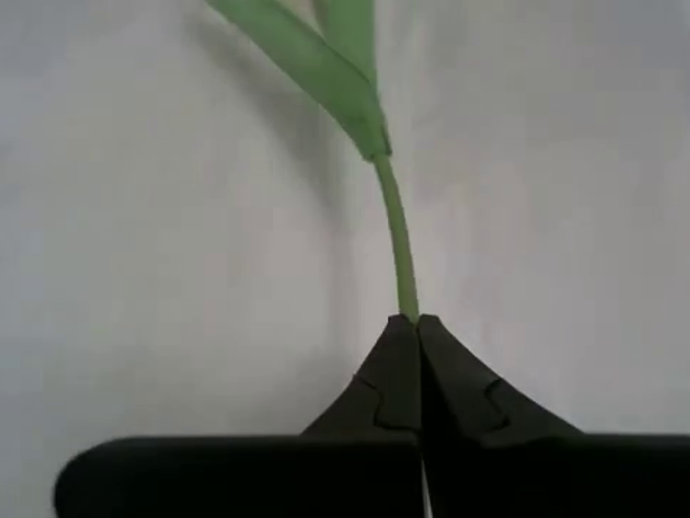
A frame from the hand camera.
The estimated depth of pixel (536, 413) from the camera is 0.062 m.
Of pixel (299, 430) and pixel (327, 137), nearest the camera position is pixel (299, 430).
Seen from the camera, pixel (122, 219) lies at a depth of 0.142 m.
The camera sees pixel (42, 30) at a depth of 0.161 m.
From the viewpoint of this photo, pixel (493, 359) is 0.145 m away.
Measured in 3D, the distance from pixel (536, 413) to pixel (327, 137) is 0.126 m.
